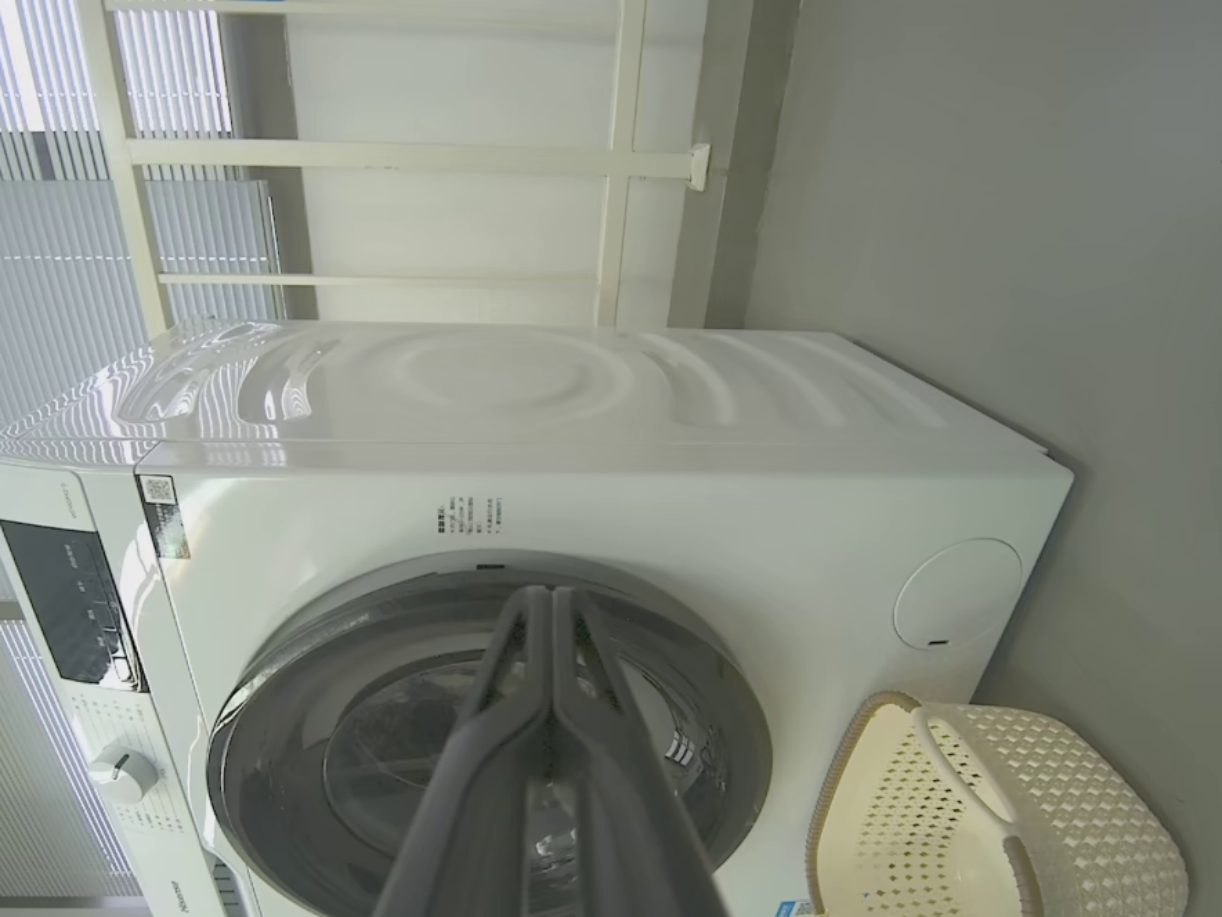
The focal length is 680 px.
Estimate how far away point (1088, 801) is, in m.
0.411
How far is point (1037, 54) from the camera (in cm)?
51.8
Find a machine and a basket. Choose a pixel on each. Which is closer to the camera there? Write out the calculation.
Machine: pixel (615, 472), depth ≈ 44.5 cm
Basket: pixel (1099, 858), depth ≈ 38.2 cm
Compare the depths: 38.2 < 44.5
Closer: basket
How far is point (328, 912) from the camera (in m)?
0.616
